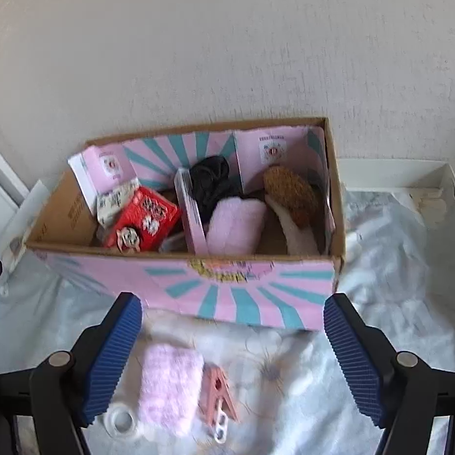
- In the camera's frame, with x right, y down, z forward, what is the (x, y, z) position of the fluffy pink sock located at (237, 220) in cm?
= (0.8, 0.5, 27.9)
- Hey, could you tell me where the red packet sits relative to the gripper camera? Give me x, y, z in cm, with the axes defined as x right, y down, z forward.
= (-7.6, 0.4, 28.0)
- What is the position of the plush toy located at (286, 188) expressed in the camera frame? Axes: x right, y down, z forward. Answer in cm.
= (5.6, -2.6, 28.5)
